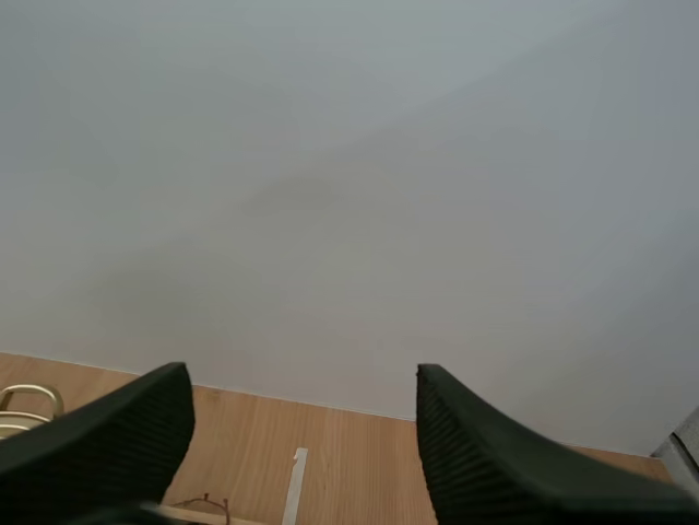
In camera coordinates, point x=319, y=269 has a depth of 397mm.
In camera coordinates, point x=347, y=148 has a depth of 329mm.
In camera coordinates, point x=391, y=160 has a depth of 332mm.
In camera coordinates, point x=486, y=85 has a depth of 296mm.
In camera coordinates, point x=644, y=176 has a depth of 326mm.
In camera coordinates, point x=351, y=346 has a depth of 450mm.
